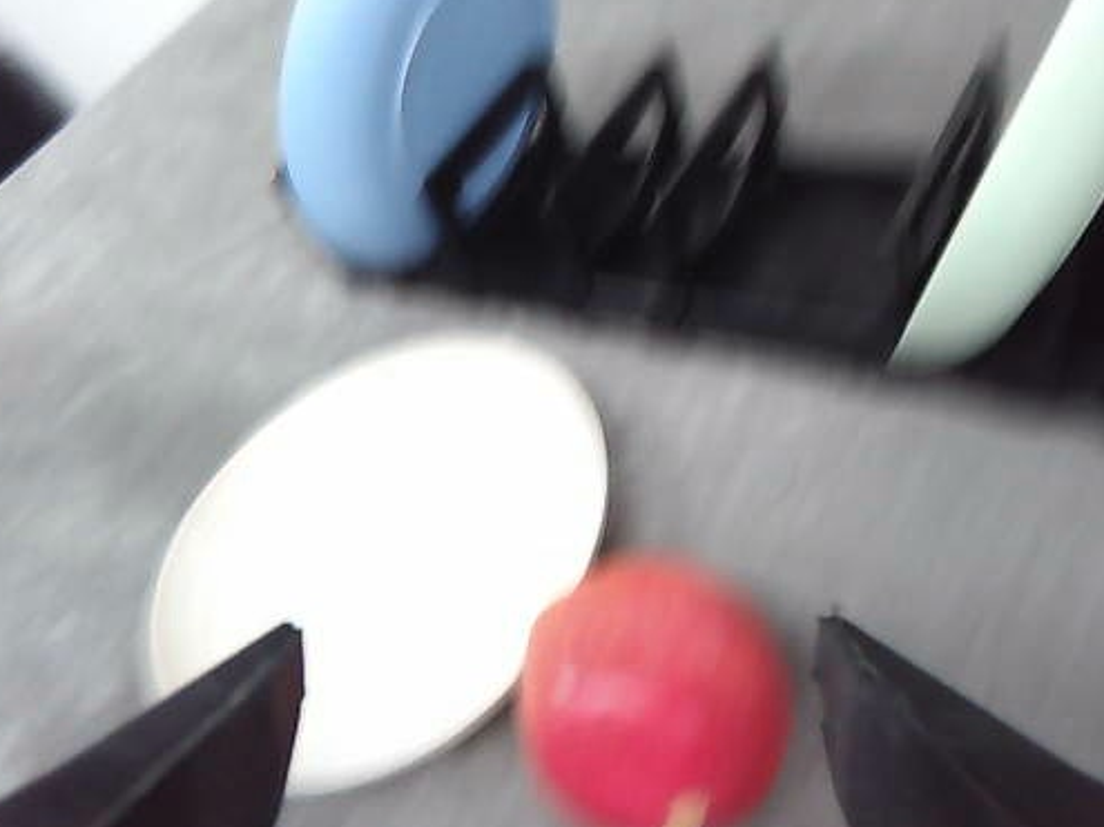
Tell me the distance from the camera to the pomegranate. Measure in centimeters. 26.1
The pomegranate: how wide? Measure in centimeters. 7.7
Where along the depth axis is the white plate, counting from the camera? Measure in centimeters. 42.6
